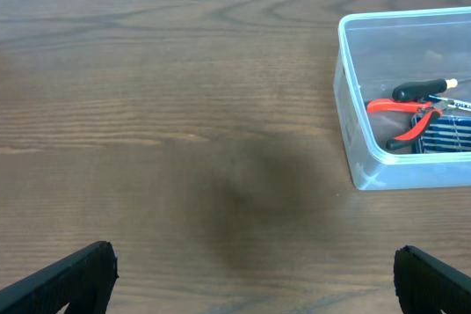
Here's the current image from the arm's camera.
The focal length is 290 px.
Distance and direction, both horizontal and vertical, from the gripper's aim to the container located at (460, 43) (mm)?
The move is 253 mm right and 46 mm up.
Estimate the camera's range to the container. In mm, please.
Roughly 350 mm.
